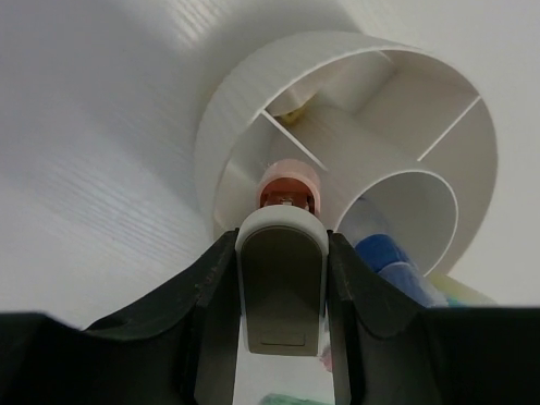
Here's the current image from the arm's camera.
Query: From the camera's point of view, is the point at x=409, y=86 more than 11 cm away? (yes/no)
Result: Yes
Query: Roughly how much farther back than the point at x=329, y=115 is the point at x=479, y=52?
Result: 5.6 cm
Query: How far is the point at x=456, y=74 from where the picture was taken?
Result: 17.7 cm
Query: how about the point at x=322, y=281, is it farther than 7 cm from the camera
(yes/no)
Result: Yes
